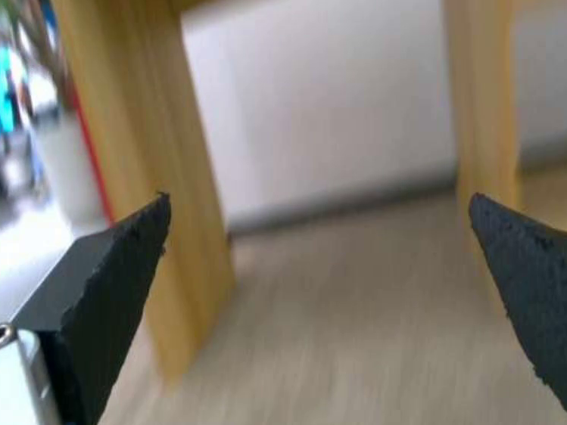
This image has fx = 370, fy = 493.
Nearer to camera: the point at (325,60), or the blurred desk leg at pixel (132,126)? the blurred desk leg at pixel (132,126)
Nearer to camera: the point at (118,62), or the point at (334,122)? the point at (118,62)
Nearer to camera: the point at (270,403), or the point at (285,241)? the point at (270,403)
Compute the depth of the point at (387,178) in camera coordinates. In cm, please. 116.7 centimetres
